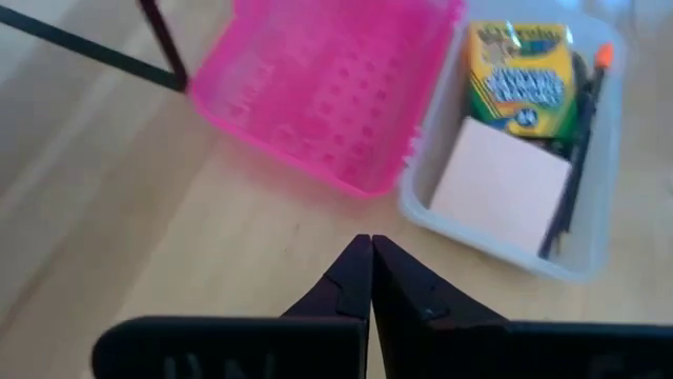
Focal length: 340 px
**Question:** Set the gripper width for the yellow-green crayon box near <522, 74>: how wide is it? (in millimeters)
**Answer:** about 73 millimeters

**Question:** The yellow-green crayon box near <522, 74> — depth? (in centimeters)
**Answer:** about 24.4 centimeters

